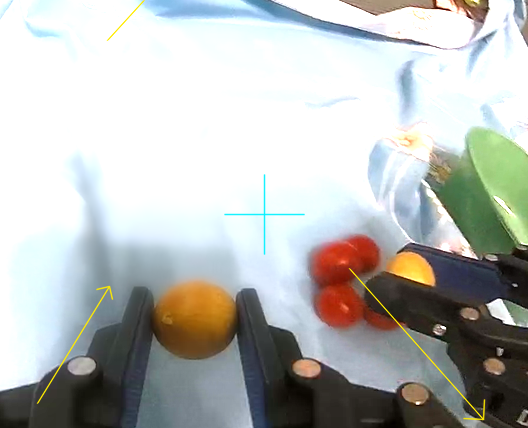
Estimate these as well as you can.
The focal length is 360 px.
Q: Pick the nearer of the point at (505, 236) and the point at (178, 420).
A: The point at (178, 420).
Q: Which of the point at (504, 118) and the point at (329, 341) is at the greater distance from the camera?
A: The point at (504, 118).
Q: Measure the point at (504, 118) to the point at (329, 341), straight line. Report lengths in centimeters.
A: 69.8 cm.
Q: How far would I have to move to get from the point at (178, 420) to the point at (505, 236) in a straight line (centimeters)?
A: 25.4 cm.
